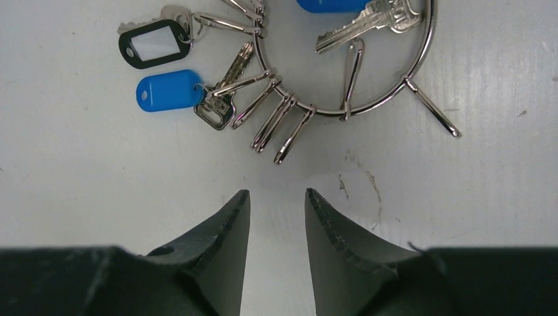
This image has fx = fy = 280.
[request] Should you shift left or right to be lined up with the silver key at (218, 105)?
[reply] left
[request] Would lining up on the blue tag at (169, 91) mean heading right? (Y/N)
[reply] N
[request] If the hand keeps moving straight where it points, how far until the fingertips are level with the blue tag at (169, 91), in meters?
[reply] 0.057 m
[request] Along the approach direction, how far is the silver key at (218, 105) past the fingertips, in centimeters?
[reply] 5.0 cm
